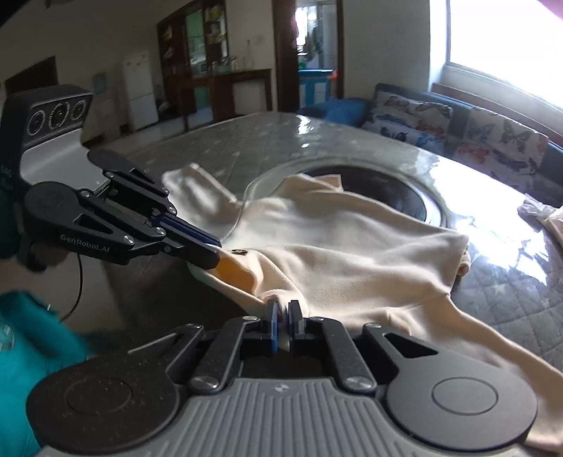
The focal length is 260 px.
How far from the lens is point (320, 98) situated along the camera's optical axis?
11.166ft

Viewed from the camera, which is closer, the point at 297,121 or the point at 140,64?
the point at 297,121

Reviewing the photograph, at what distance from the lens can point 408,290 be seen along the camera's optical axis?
194 mm

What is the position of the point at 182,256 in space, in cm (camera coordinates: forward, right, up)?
(18.4, -7.3, -0.9)

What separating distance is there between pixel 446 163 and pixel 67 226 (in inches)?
26.62

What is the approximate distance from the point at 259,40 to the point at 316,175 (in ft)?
9.470

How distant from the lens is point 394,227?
29.9 centimetres

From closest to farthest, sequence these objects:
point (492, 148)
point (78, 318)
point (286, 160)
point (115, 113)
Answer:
point (78, 318), point (286, 160), point (492, 148), point (115, 113)

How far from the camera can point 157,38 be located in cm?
340.2

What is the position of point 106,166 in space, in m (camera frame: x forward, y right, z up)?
(0.185, -0.154, 0.068)

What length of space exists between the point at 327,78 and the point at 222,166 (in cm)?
366.8

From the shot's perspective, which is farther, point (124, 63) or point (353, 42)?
point (124, 63)

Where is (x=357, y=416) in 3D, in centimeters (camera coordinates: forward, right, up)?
(4.5, 1.6, -3.7)

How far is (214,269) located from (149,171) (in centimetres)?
45.0

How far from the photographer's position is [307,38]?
3.209 meters

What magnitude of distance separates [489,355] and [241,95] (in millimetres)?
3441

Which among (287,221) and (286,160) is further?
(286,160)

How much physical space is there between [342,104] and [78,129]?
5.823 feet

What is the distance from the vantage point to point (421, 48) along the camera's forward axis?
1.366m

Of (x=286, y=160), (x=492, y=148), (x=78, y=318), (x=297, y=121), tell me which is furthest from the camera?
(x=492, y=148)

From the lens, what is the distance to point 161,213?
19.3cm

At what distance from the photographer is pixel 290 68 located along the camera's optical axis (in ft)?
8.032

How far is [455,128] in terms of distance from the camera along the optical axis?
1403 mm
